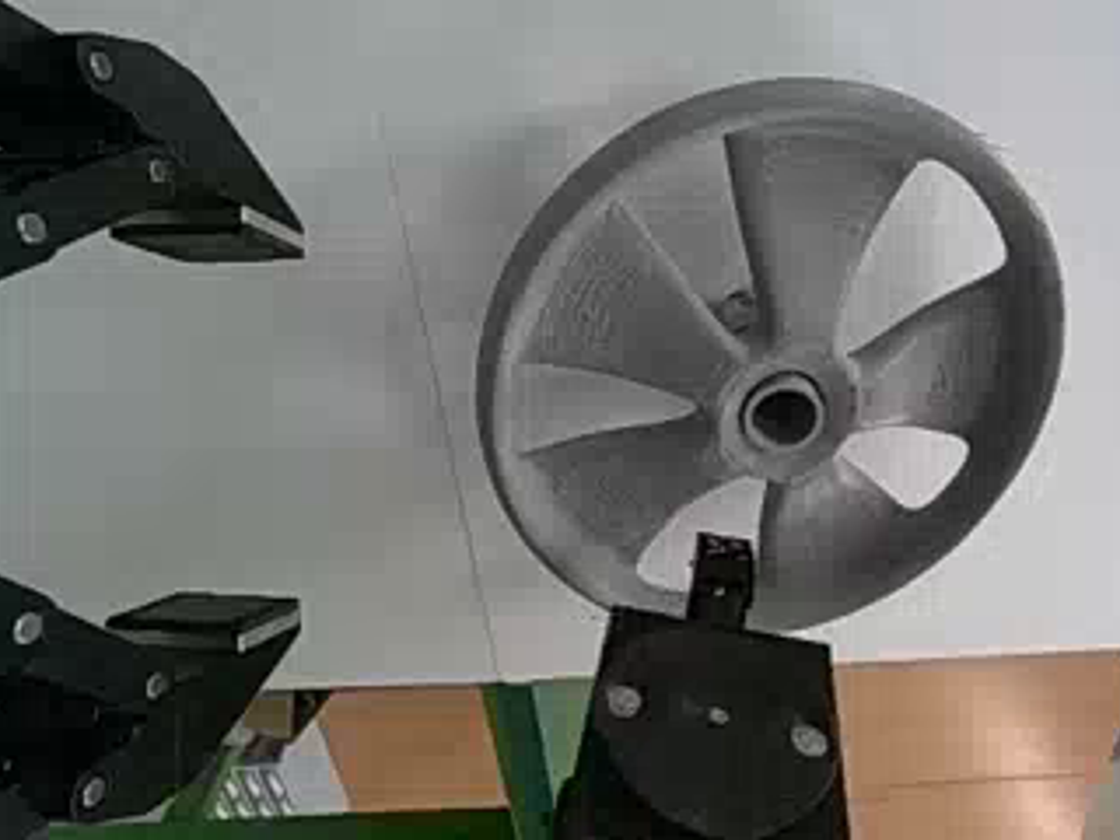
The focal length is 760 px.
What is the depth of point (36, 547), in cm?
54.3
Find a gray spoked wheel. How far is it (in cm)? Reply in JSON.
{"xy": [600, 309], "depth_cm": 34.6}
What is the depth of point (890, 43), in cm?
38.0
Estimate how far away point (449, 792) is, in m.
1.204
